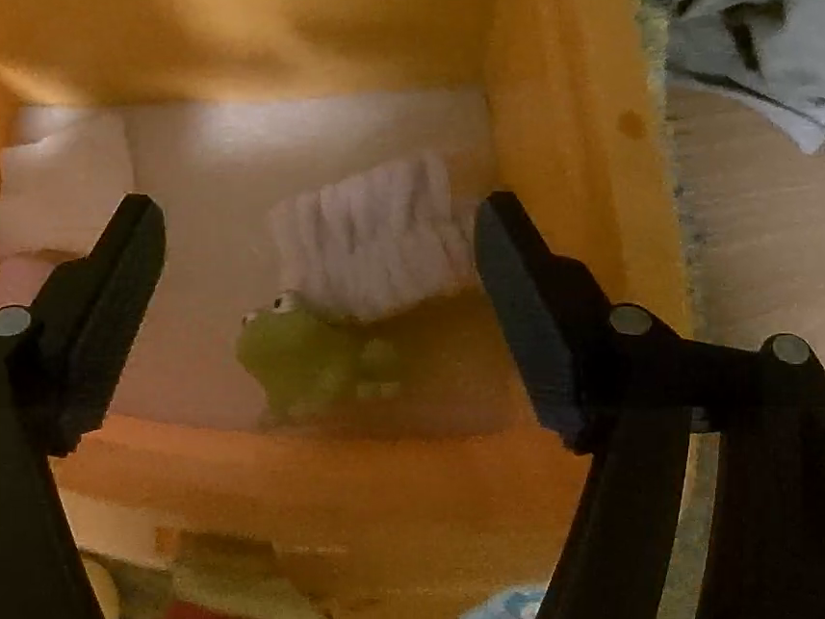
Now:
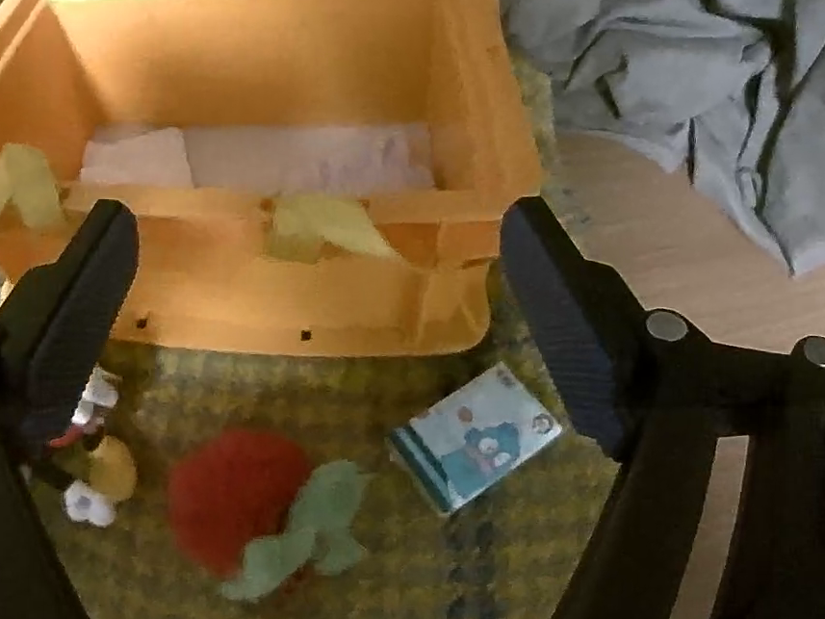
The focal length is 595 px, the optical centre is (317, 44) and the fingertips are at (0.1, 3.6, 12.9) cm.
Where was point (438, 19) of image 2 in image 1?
out of view
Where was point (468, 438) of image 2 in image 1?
[509, 606]
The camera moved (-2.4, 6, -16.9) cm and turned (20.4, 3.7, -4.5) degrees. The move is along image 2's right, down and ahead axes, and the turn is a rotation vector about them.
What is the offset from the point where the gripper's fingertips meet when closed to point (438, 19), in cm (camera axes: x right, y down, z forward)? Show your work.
Match in image 1: out of view, so can't triangulate
Depth by eye ≈ 35.1 cm
Right of the camera = (x - centre x) · depth / focal length = (438 - 317) · 35.1 / 595 = 7.1 cm
Down from the camera = (y - centre y) · depth / focal length = (19 - 44) · 35.1 / 595 = -1.5 cm
Offset = (right, down, depth) - fingertips = (7.1, -1.5, 35.1) - (0.1, 3.6, 12.9) = (7.0, -5.1, 22.2) cm
Between the fingers? no
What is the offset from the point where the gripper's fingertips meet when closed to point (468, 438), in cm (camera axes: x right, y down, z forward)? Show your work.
Match in image 1: (509, 606)
Lens distortion: too large to triangulate
Depth by eye ≈ 22.7 cm
Right of the camera ≈ 7.0 cm
Down from the camera ≈ 18.4 cm
Offset = (right, down, depth) - fingertips = (7.0, 18.4, 22.7) - (0.1, 3.6, 12.9) = (6.9, 14.8, 9.8) cm
Between the fingers? no
